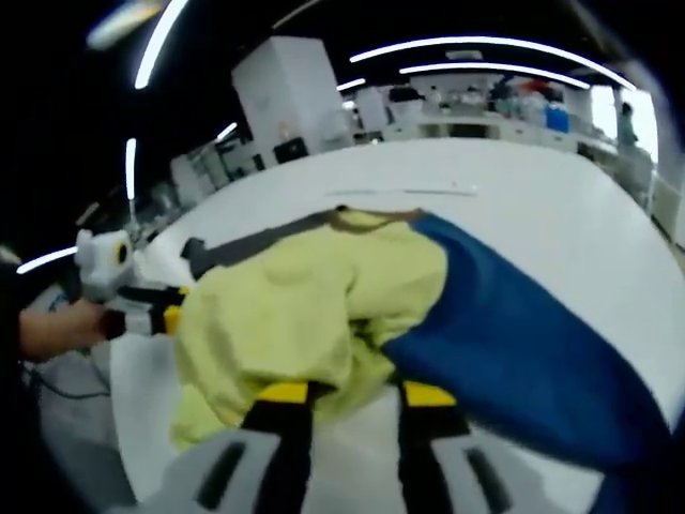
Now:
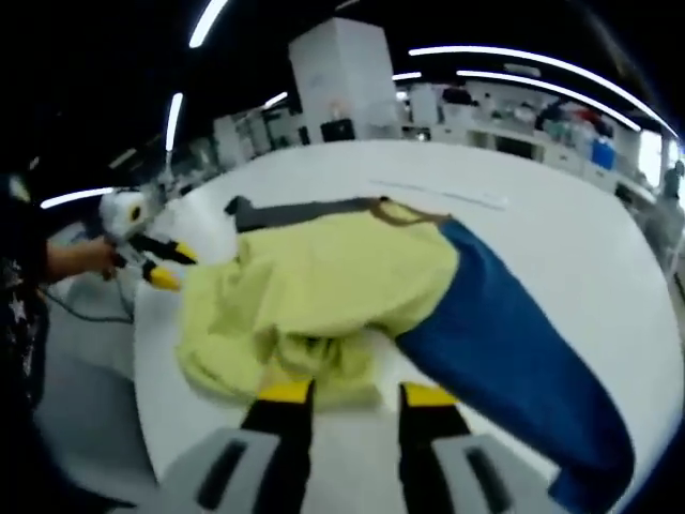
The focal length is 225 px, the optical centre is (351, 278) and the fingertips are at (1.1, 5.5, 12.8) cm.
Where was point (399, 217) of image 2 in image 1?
[363, 224]
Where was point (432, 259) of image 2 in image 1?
[414, 258]
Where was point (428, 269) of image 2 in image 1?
[413, 269]
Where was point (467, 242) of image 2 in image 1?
[445, 233]
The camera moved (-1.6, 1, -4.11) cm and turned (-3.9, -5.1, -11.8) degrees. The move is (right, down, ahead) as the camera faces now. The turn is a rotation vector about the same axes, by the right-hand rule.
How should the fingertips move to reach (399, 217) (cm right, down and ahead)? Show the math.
In image 1: (363, 224)
Lens distortion: small
Corrected for the turn = (363, 224) rotated by (3.9, 5.1, 11.8) degrees = (396, 213)
Disparity in y = 213 - 217 = -4 px, too small to triangulate
Depth: about 31.3 cm
Right of the camera: about 7.0 cm
Down from the camera: about -8.8 cm
From the fingertips = (right, down, depth) - fingertips = (7.0, -8.8, 31.3) - (1.1, 5.5, 12.8) = (5.9, -14.3, 18.5) cm
Is that point where the fingertips would close? no
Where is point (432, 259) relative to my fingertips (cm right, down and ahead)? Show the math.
In image 1: (414, 258)
Lens distortion: small
Corrected for the turn = (414, 258) rotated by (3.9, 5.1, 11.8) degrees = (441, 258)
Disparity in x = 441 - 432 = 9 px, too small to triangulate
Depth: about 22.2 cm
Right of the camera: about 8.5 cm
Down from the camera: about -2.0 cm
From the fingertips = (right, down, depth) - fingertips = (8.5, -2.0, 22.2) - (1.1, 5.5, 12.8) = (7.4, -7.5, 9.4) cm
Is that point where the fingertips would close? no
